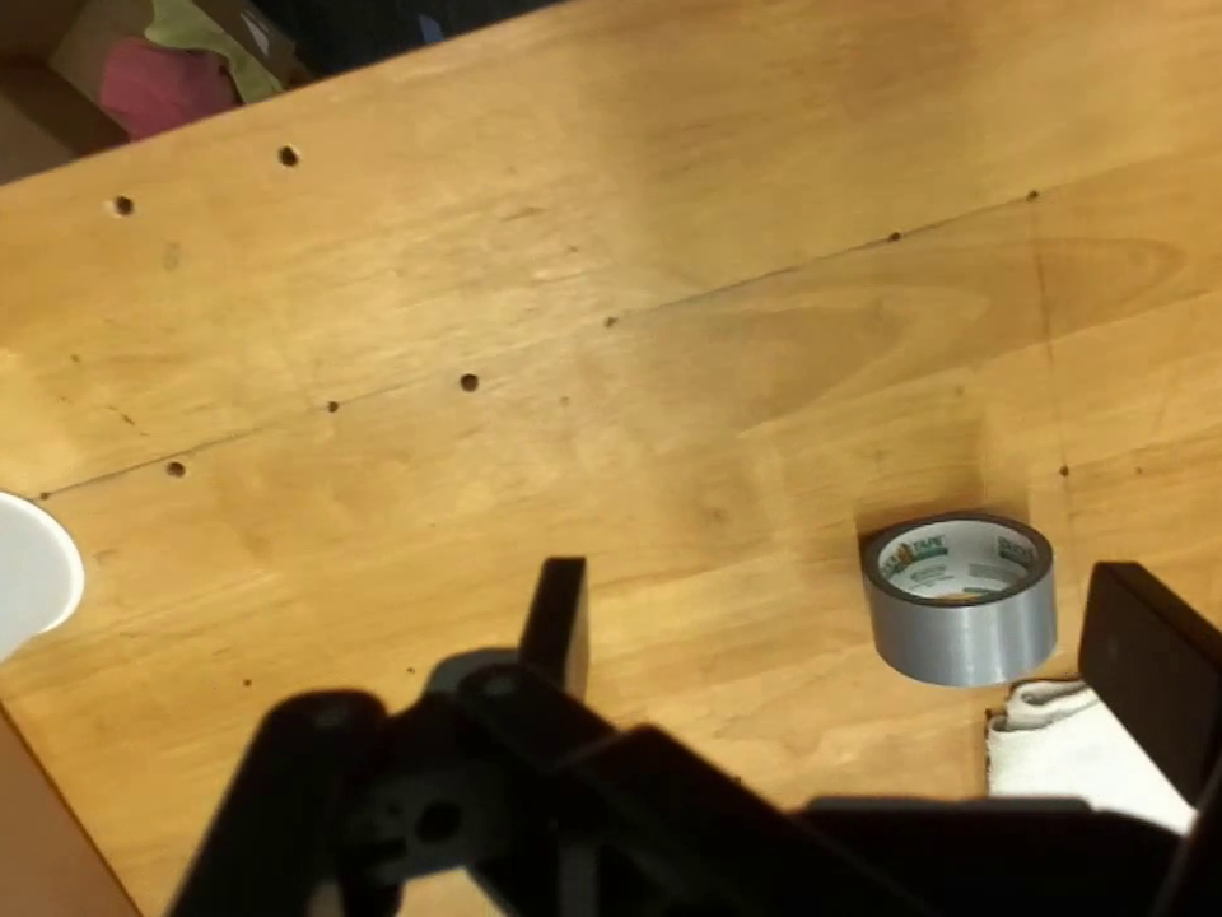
How far is the grey masking tape roll @ (956, 564) from me, looking through this camera?
Roughly 49.2 cm from the viewpoint.
For a two-finger grasp, how wide is the grey masking tape roll @ (956, 564)?
Something like 8.5 cm.
